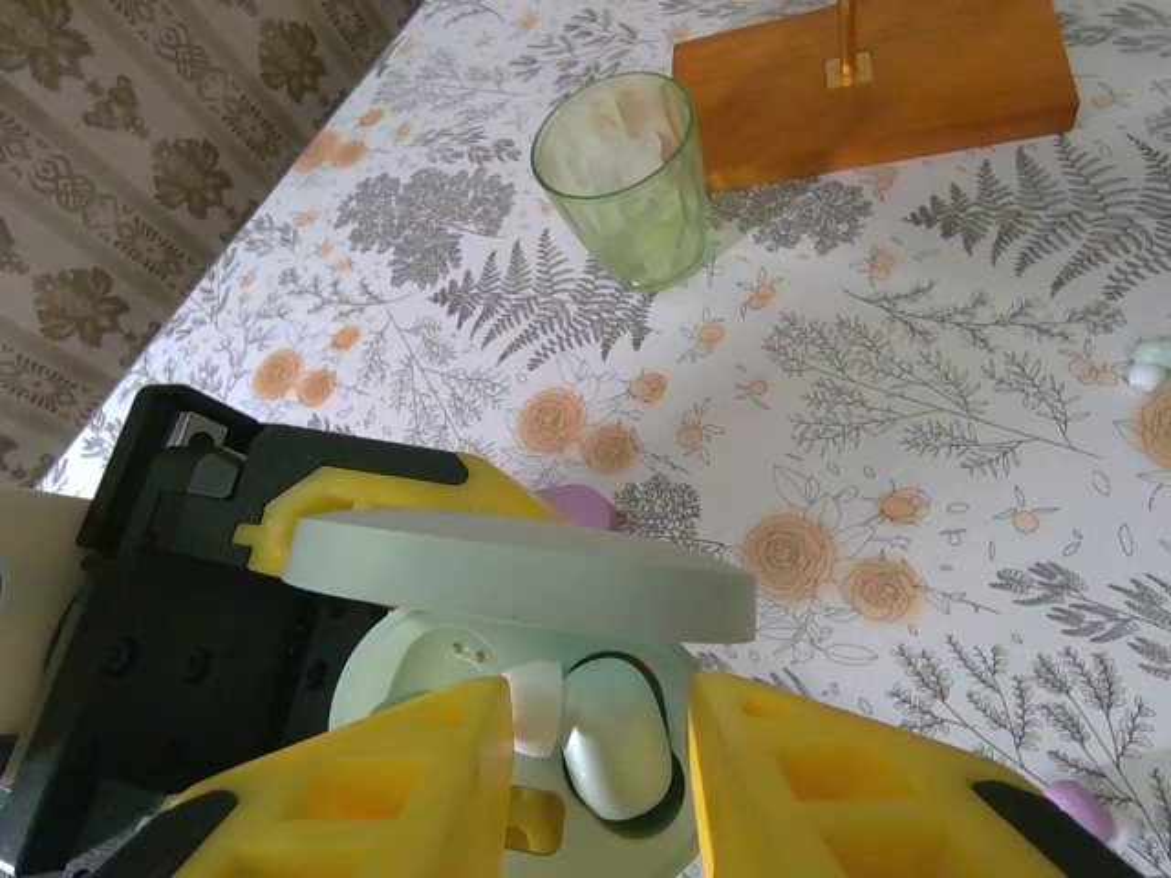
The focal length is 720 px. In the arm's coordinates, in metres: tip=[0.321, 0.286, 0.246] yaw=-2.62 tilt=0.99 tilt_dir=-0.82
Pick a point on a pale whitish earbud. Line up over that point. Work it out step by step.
Pale whitish earbud: pixel (621, 741)
Spot straight below the gripper: (668, 740)
Offset right in the picture ≈ -0.008 m
Offset up in the picture ≈ 0.000 m
Picture right, in the arm's axes = (cos(yaw), sin(yaw)) = (cos(-2.62), sin(-2.62)) = (-0.867, -0.498)
Picture up, in the arm's axes = (-sin(yaw), cos(yaw)) = (0.498, -0.867)
Move = offset right × picture right + offset up × picture up = -0.008 × (-0.867, -0.498) + 0.000 × (0.498, -0.867) = (0.007, 0.004) m
New position = tip + move = (0.321, 0.286) + (0.007, 0.004) = (0.328, 0.290) m
Distance to move = √(0.007² + 0.004²) = 0.008 m
Lined up to begin with (within 0.02 m)? 0.008 < 0.02, so yes
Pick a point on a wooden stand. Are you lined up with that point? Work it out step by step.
Wooden stand: pixel (870, 75)
Spot straight below the gripper: (668, 740)
Offset right in the picture ≈ 0.103 m
Offset up in the picture ≈ 0.362 m
Picture right, in the arm's axes = (cos(yaw), sin(yaw)) = (cos(-2.62), sin(-2.62)) = (-0.867, -0.498)
Picture up, in the arm's axes = (-sin(yaw), cos(yaw)) = (0.498, -0.867)
Move = offset right × picture right + offset up × picture up = 0.103 × (-0.867, -0.498) + 0.362 × (0.498, -0.867) = (0.091, -0.365) m
New position = tip + move = (0.321, 0.286) + (0.091, -0.365) = (0.412, -0.079) m
Distance to move = √(0.091² + (-0.365)²) = 0.376 m
Lined up (within 0.02 m)? 0.376 ≥ 0.02, so no
